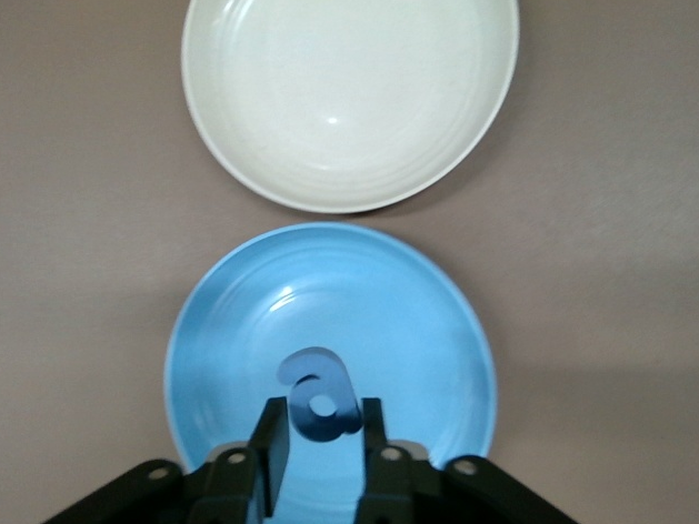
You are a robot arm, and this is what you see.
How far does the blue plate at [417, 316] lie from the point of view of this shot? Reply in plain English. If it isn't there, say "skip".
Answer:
Approximately 0.261m.
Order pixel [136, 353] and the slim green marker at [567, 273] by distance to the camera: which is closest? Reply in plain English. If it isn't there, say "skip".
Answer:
skip
